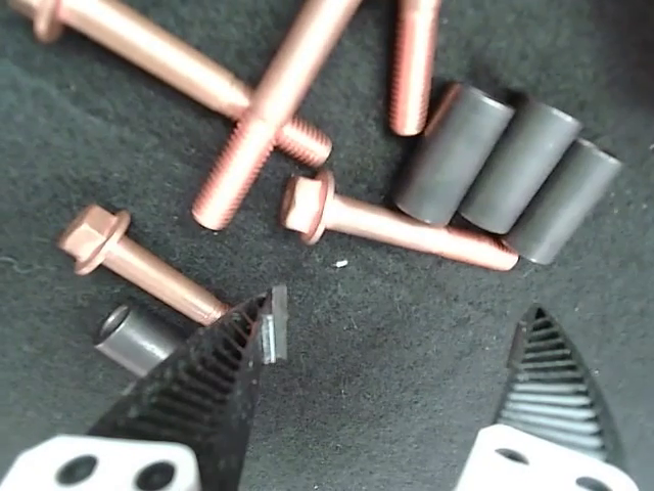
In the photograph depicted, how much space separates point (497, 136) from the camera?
111 mm

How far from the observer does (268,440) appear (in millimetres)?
175

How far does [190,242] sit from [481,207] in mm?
82

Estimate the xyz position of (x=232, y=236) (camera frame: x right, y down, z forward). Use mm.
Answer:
(-25, -1, 135)

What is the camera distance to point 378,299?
144 mm

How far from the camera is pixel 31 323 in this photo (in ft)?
0.49

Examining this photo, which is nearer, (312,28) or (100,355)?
(312,28)

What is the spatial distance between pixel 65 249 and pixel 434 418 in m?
0.13

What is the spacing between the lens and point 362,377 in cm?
15.9

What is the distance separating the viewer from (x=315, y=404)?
0.543 feet

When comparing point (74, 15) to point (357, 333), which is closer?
point (74, 15)

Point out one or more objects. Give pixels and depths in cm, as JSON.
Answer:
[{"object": "loose sleeve", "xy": [131, 339], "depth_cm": 13.6}, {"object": "table", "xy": [388, 389], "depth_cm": 15.9}, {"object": "bolt", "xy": [138, 261], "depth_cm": 12.8}]

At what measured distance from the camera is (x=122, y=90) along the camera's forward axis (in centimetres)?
11.5

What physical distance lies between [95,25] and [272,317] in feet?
0.25

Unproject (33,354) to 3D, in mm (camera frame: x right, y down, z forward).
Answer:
(-97, 39, 157)

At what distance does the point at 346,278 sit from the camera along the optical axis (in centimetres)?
14.1
